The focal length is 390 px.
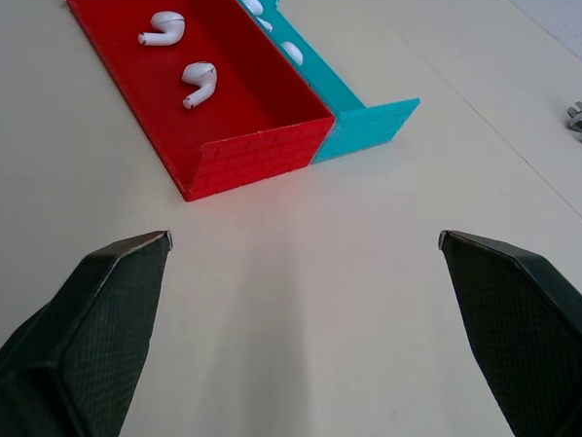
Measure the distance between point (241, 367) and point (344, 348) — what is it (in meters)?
0.045

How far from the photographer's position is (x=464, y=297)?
3.54 inches

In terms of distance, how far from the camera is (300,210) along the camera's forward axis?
0.200 metres

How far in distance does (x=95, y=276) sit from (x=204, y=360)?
8.3 cm

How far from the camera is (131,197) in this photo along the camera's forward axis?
16.8 cm

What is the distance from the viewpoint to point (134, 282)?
78mm

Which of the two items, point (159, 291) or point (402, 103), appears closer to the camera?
point (159, 291)

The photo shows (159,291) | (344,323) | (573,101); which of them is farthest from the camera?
(573,101)

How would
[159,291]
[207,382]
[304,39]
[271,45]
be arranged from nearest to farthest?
[159,291], [207,382], [271,45], [304,39]

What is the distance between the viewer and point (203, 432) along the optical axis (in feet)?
0.409

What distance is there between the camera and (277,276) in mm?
173

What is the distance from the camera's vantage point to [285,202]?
0.655ft

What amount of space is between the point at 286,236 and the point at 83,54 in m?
0.151

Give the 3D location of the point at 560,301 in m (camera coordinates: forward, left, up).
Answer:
(0.063, -0.044, -0.014)

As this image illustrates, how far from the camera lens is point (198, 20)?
25.5 cm

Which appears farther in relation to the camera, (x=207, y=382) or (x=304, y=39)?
(x=304, y=39)

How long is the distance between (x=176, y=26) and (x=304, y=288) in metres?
0.174

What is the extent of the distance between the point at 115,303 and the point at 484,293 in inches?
2.89

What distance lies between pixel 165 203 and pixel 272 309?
6.7 centimetres

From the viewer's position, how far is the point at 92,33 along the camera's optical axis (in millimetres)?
216

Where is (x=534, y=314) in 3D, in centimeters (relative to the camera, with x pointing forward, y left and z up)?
(6.6, -4.2, -1.7)

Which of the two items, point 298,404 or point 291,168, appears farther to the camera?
point 291,168

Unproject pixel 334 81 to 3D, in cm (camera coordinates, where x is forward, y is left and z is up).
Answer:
(27.8, -3.1, 10.0)
